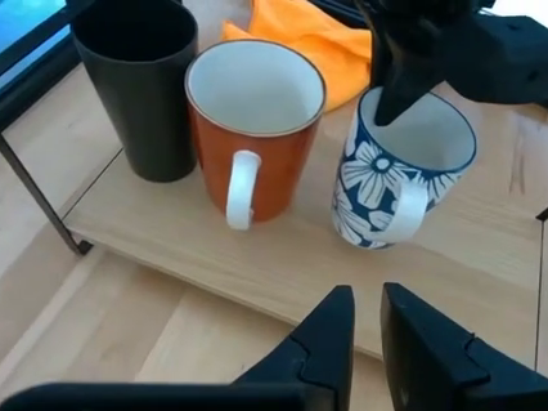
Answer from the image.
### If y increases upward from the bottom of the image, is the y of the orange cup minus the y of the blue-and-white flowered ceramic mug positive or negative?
Positive

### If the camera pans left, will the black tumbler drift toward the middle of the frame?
Yes

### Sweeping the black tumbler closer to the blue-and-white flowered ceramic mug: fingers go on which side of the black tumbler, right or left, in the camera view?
Left

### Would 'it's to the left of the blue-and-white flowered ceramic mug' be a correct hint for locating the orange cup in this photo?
Yes

